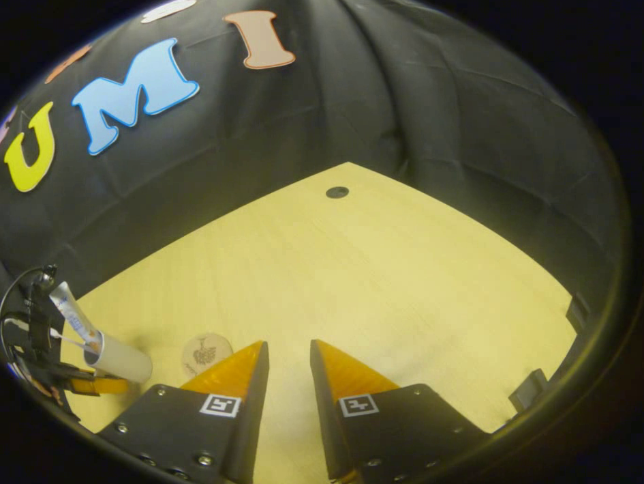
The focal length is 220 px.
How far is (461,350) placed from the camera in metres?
0.180

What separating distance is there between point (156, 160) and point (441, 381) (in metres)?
0.695

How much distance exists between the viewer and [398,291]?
0.870 feet

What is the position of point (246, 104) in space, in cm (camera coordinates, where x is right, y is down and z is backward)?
(-17.4, -39.5, -42.0)

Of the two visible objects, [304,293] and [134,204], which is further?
[134,204]

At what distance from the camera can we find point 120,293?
35.0 cm

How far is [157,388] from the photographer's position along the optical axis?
0.051 metres

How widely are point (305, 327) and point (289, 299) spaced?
5.5 cm

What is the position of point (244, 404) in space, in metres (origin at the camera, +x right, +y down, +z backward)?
(-0.028, 0.075, -0.061)

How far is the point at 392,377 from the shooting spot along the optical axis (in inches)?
7.08

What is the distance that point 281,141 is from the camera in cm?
53.0

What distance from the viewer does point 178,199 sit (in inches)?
18.42

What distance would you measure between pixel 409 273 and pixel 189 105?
59.7cm

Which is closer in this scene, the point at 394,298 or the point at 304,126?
the point at 394,298

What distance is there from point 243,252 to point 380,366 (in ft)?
1.047

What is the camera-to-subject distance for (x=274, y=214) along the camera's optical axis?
18.97 inches

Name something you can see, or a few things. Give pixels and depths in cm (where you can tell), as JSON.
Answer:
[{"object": "coaster", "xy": [206, 353], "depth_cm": 22.6}, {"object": "cup", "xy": [123, 363]}, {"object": "tube", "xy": [73, 316]}]

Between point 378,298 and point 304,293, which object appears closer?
point 378,298
